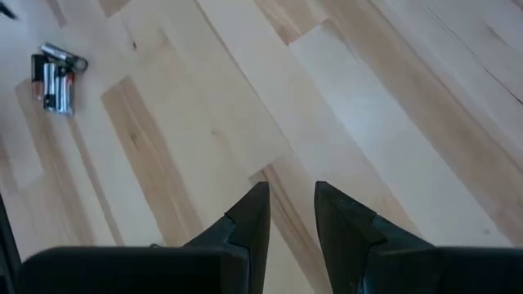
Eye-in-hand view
camera to the battery at (x=75, y=61) distance pls
A rough figure will do. Reply in plain English. -> Estimated at 27 cm.
The battery at (x=75, y=61) - up or down from the tool axis in the wrist image? Reply in plain English. -> Up, in the camera frame.
How far apart sideways are the gripper tips and the battery at (x=75, y=61), and in what direction? A rough figure will do. Reply in plain English. -> 20 cm left, roughly.
